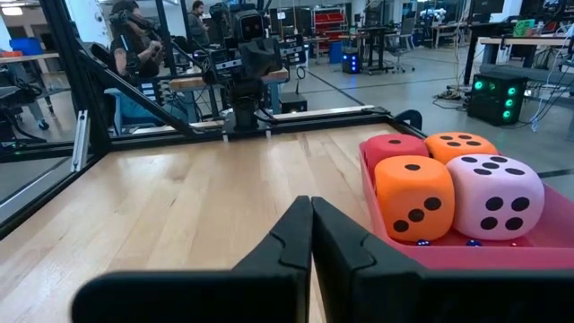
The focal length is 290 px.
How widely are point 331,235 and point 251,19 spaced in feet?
1.831

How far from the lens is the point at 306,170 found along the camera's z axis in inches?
21.13

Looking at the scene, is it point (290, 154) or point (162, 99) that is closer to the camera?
point (290, 154)

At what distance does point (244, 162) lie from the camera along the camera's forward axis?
59.2cm

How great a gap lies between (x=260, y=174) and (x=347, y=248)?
0.476m

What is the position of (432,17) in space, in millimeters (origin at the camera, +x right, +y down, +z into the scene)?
(2765, -2688, 5397)

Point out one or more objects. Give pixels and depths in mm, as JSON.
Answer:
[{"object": "orange dice", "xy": [413, 196], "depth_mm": 313}, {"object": "pale pink die", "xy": [493, 193], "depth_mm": 304}, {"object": "red die", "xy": [395, 145], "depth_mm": 404}]

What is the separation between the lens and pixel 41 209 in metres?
0.476

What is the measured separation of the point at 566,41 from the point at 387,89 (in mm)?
2203

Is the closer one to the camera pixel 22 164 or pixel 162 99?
pixel 22 164

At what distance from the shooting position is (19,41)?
3515 mm

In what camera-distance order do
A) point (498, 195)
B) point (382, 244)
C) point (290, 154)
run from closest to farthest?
point (382, 244)
point (498, 195)
point (290, 154)

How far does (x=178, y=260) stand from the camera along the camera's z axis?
1.126ft

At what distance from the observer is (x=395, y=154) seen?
391 millimetres

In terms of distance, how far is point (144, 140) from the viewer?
0.722 metres

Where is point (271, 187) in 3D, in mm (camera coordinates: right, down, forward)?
(-23, 44, 493)

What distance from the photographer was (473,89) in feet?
10.676

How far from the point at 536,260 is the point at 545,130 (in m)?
3.461
